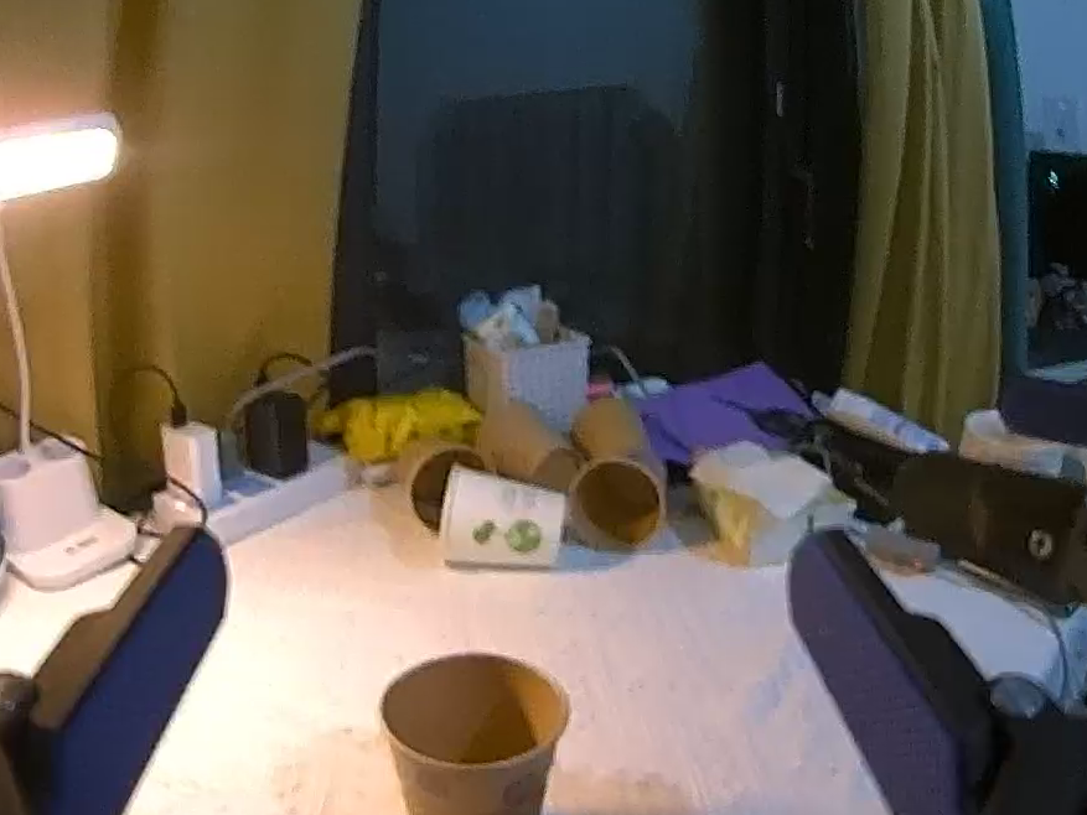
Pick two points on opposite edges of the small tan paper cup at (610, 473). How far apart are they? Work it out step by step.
Physical span: about 6.4 cm
Endpoints: (579, 473), (664, 473)
Span in pixels = 664 - 579 = 85 px
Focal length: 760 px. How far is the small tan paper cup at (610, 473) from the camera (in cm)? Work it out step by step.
Depth = focal length * physical span / span in pixels = 760 * 6.4 / 85 = 57.2 cm
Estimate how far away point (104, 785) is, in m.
0.073
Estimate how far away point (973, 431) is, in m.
0.538
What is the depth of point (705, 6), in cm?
124.6
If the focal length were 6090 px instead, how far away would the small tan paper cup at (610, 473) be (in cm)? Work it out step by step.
Depth = focal length * physical span / span in pixels = 6090 * 6.4 / 85 = 458.5 cm
